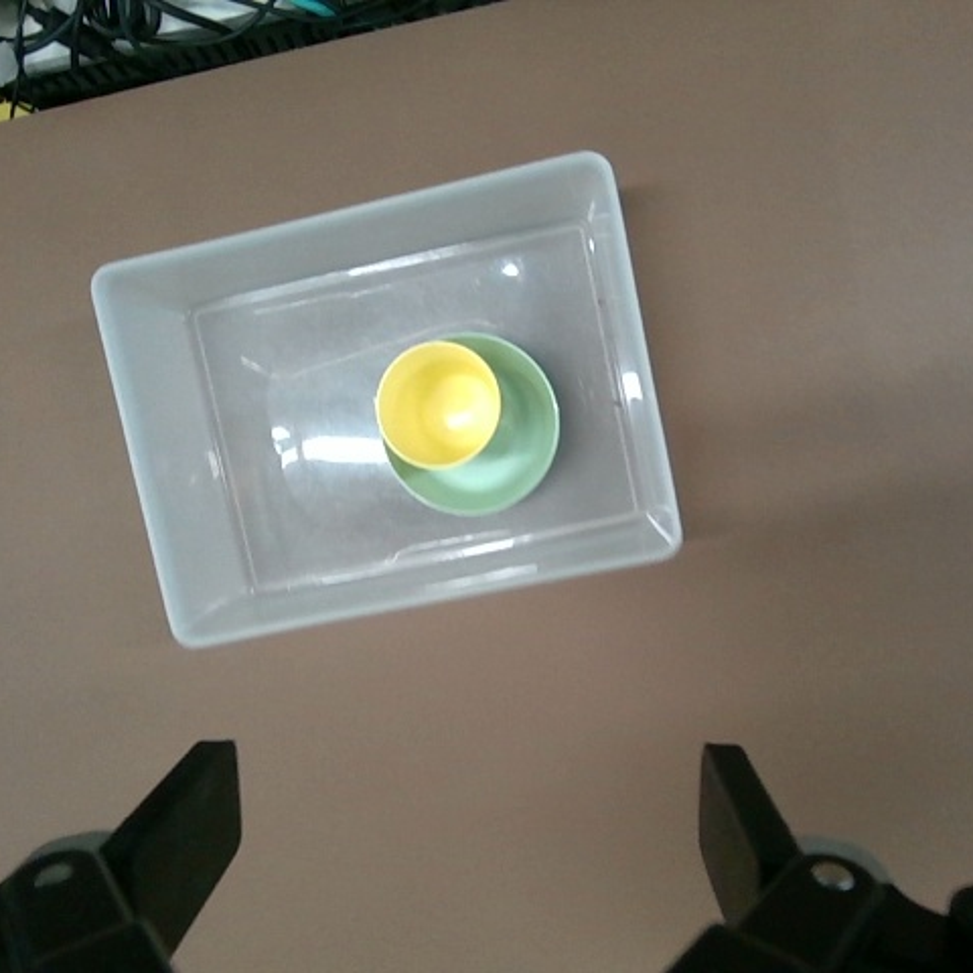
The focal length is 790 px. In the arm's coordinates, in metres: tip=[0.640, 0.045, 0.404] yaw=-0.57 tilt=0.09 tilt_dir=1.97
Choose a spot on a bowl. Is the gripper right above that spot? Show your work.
Bowl: at (530, 444)
Where the gripper would land: (540, 576)
Gap right in the image ≈ -0.008 m
Gap up in the image ≈ 0.081 m
Image right, in the arm's axes = (cos(yaw), sin(yaw)) = (cos(-0.57), sin(-0.57)) = (0.842, -0.540)
Image up, in the arm's axes = (-sin(yaw), cos(yaw)) = (0.540, 0.842)
Move = gap right × image right + gap up × image up = -0.008 × (0.842, -0.540) + 0.081 × (0.540, 0.842) = (0.037, 0.073) m
Target = tip + move = (0.640, 0.045) + (0.037, 0.073) = (0.677, 0.118) m
Length of the move = √(0.037² + 0.073²) = 0.082 m
Lined up (within 0.02 m)? 0.082 ≥ 0.02, so no
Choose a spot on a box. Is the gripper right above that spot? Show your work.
Box: at (159, 465)
Where the gripper would land: (540, 576)
Gap right in the image ≈ -0.241 m
Gap up in the image ≈ 0.071 m
Image right, in the arm's axes = (cos(yaw), sin(yaw)) = (cos(-0.57), sin(-0.57)) = (0.842, -0.540)
Image up, in the arm's axes = (-sin(yaw), cos(yaw)) = (0.540, 0.842)
Move = gap right × image right + gap up × image up = -0.241 × (0.842, -0.540) + 0.071 × (0.540, 0.842) = (-0.165, 0.190) m
Target = tip + move = (0.640, 0.045) + (-0.165, 0.190) = (0.475, 0.235) m
Length of the move = √((-0.165)² + 0.190²) = 0.252 m
Lined up (within 0.02 m)? 0.252 ≥ 0.02, so no
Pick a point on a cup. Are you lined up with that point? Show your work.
Cup: at (440, 402)
Where the gripper would land: (540, 576)
Gap right in the image ≈ -0.062 m
Gap up in the image ≈ 0.108 m
Image right, in the arm's axes = (cos(yaw), sin(yaw)) = (cos(-0.57), sin(-0.57)) = (0.842, -0.540)
Image up, in the arm's axes = (-sin(yaw), cos(yaw)) = (0.540, 0.842)
Move = gap right × image right + gap up × image up = -0.062 × (0.842, -0.540) + 0.108 × (0.540, 0.842) = (0.006, 0.124) m
Target = tip + move = (0.640, 0.045) + (0.006, 0.124) = (0.646, 0.169) m
Length of the move = √(0.006² + 0.124²) = 0.124 m
Lined up (within 0.02 m)? 0.124 ≥ 0.02, so no
